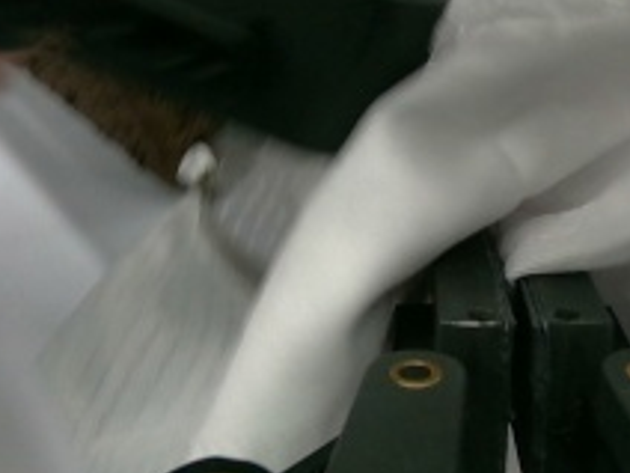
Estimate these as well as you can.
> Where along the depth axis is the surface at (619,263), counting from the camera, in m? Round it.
Around 0.08 meters
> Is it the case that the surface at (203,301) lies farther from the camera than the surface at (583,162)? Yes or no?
Yes
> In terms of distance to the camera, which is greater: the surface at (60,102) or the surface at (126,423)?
The surface at (60,102)
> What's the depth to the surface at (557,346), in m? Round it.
Around 0.07 meters
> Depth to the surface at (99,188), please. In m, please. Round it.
Around 0.25 meters
